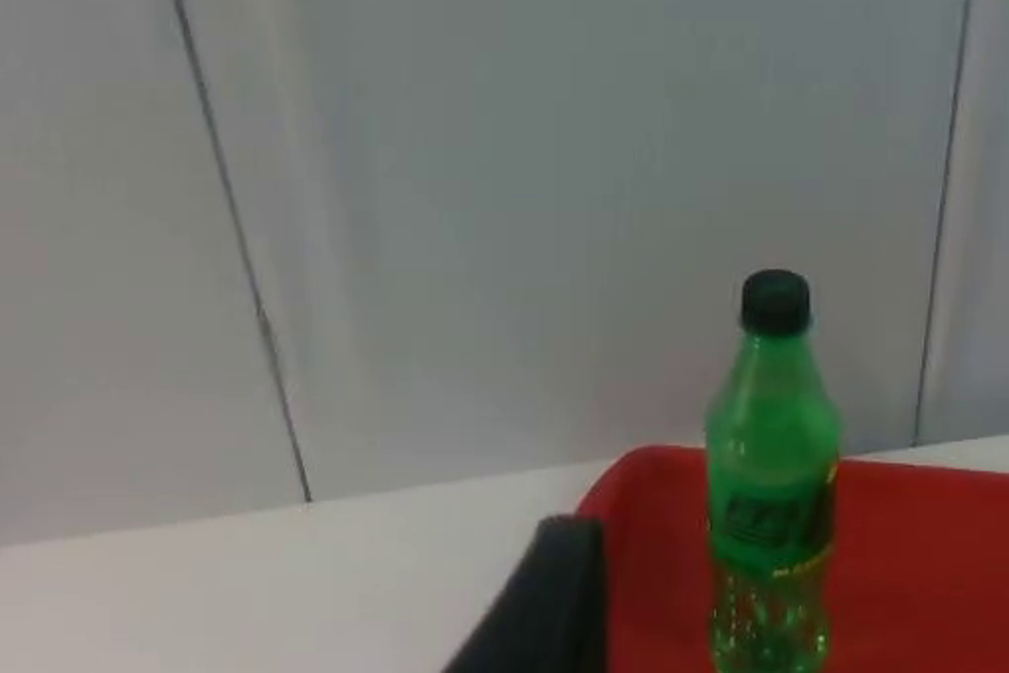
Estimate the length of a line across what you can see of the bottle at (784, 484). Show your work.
True size ≈ 5.6 cm
Edges: (709, 484), (833, 484)
Size in pixels = 833 - 709 = 124 px
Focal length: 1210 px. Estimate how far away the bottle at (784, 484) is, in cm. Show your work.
Depth = focal length * true size / size in pixels = 1210 * 5.6 / 124 = 54.6 cm
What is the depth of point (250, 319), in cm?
66.1
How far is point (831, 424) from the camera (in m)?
0.542
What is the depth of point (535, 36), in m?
0.599
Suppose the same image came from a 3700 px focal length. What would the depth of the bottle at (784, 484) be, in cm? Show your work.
Depth = focal length * true size / size in pixels = 3700 * 5.6 / 124 = 167.1 cm
